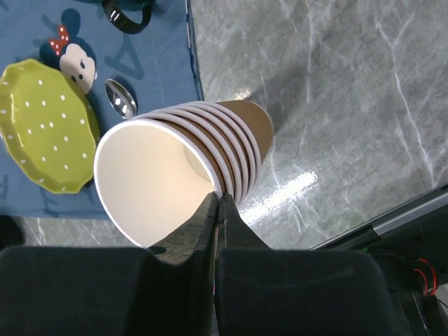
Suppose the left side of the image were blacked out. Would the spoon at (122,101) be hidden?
Yes.
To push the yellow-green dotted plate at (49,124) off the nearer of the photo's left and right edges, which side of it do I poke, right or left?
Right.
